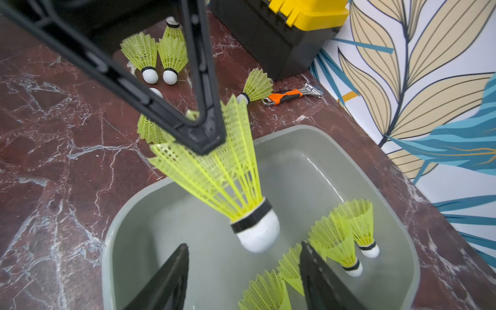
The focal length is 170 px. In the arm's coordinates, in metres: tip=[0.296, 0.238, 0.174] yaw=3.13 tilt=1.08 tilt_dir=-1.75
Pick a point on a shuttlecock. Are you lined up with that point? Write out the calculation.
Shuttlecock: at (230, 172)
Going straight down, the gripper lands at: (244, 252)
Gap right in the image ≈ -0.015 m
Gap up in the image ≈ 0.034 m
Image right, in the arm's axes = (cos(yaw), sin(yaw)) = (cos(3.13), sin(3.13)) = (-1.000, 0.012)
Image up, in the arm's axes = (-sin(yaw), cos(yaw)) = (-0.012, -1.000)
Move = gap right × image right + gap up × image up = -0.015 × (-1.000, 0.012) + 0.034 × (-0.012, -1.000) = (0.015, -0.034) m
Target = tip + move = (0.296, 0.238) + (0.015, -0.034) = (0.311, 0.204) m
Distance to move = √(0.015² + (-0.034)²) = 0.037 m
Lined up (within 0.02 m)? 0.037 ≥ 0.02, so no
